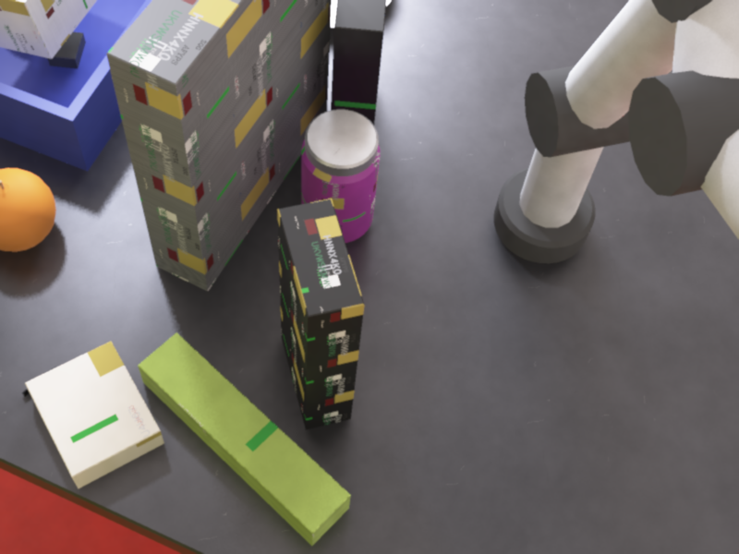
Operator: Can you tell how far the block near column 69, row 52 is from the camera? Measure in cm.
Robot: 101.4 cm
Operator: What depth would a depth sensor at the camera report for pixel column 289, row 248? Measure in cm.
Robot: 70.6 cm
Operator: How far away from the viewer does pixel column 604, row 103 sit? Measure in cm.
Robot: 75.0 cm
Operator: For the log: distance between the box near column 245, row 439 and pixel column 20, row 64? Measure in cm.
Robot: 46.2 cm
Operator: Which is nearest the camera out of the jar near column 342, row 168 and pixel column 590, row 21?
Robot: the jar near column 342, row 168
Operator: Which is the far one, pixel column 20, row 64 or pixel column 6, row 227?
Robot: pixel column 20, row 64
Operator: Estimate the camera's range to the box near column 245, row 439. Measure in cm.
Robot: 81.4 cm
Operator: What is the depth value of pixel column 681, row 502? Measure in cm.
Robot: 84.7 cm
